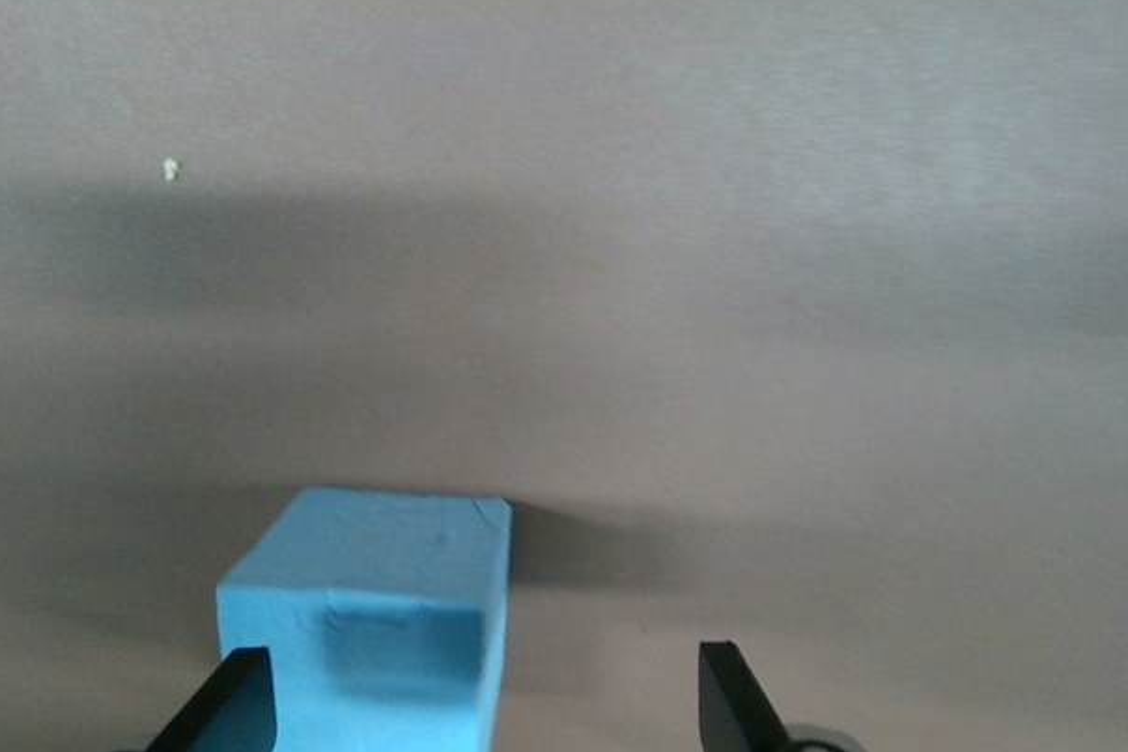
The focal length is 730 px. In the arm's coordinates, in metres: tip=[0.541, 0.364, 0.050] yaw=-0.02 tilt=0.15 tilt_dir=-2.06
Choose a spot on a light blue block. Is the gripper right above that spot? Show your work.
Light blue block: pixel (370, 594)
Spot straight below the gripper: (487, 659)
Error right in the image ≈ -0.023 m
Error up in the image ≈ 0.021 m
Image right, in the arm's axes = (cos(yaw), sin(yaw)) = (cos(-0.02), sin(-0.02)) = (1.000, -0.020)
Image up, in the arm's axes = (-sin(yaw), cos(yaw)) = (0.020, 1.000)
Move = error right · image right + error up · image up = -0.023 · (1.000, -0.020) + 0.021 · (0.020, 1.000) = (-0.023, 0.021) m
New position = tip + move = (0.541, 0.364) + (-0.023, 0.021) = (0.518, 0.385) m
Distance to move = √((-0.023)² + 0.021²) = 0.031 m
Lined up (within 0.02 m)? 0.031 ≥ 0.02, so no
